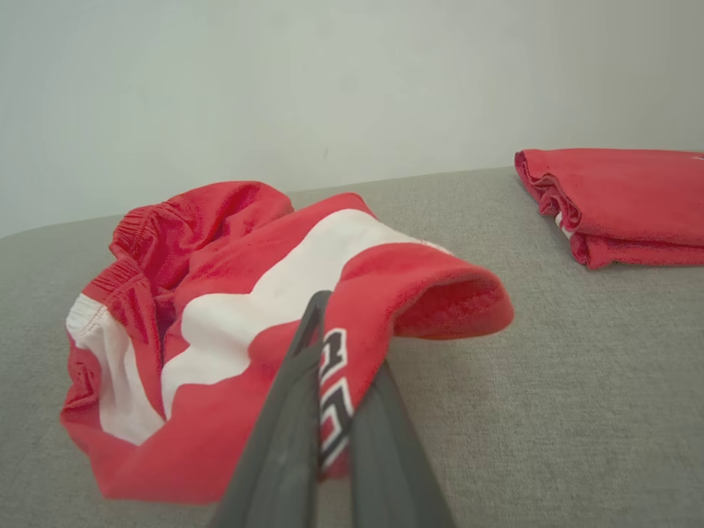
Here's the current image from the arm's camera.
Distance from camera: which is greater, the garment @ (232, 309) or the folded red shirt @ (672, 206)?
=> folded red shirt
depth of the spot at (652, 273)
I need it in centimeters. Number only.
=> 21.8
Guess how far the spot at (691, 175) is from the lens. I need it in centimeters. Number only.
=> 26.1
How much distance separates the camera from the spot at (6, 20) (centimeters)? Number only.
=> 54.5
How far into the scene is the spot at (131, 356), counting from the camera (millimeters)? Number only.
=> 175
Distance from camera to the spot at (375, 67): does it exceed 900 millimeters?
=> No
